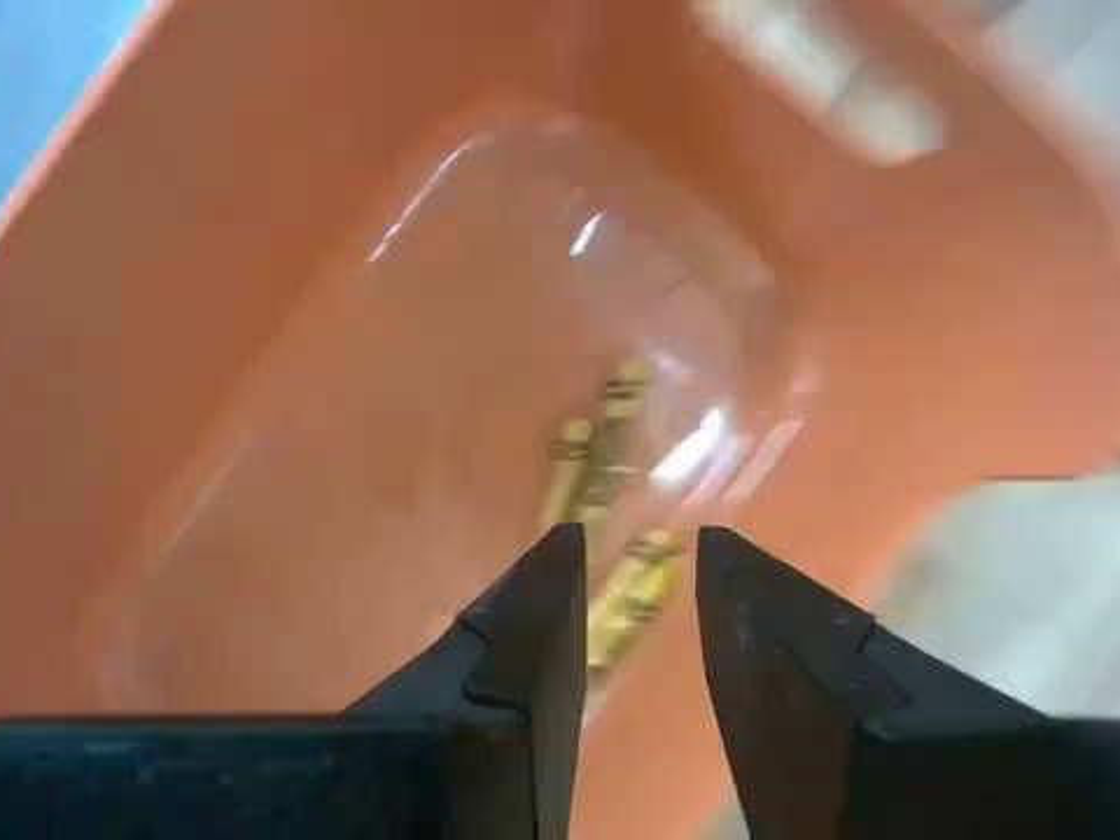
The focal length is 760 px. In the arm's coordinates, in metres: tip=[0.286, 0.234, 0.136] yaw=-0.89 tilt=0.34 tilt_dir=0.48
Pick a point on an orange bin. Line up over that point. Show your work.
Orange bin: pixel (187, 465)
Going straight down, the gripper lands at: (580, 479)
Offset right in the image ≈ -0.119 m
Offset up in the image ≈ 0.007 m
Image right, in the arm's axes = (cos(yaw), sin(yaw)) = (cos(-0.89), sin(-0.89)) = (0.629, -0.777)
Image up, in the arm's axes = (-sin(yaw), cos(yaw)) = (0.777, 0.629)
Move = offset right × image right + offset up × image up = -0.119 × (0.629, -0.777) + 0.007 × (0.777, 0.629) = (-0.069, 0.097) m
Goal = tip + move = (0.286, 0.234) + (-0.069, 0.097) = (0.217, 0.331) m
Length of the move = √((-0.069)² + 0.097²) = 0.119 m
Lined up before moving (within 0.02 m)? 0.119 ≥ 0.02, so no
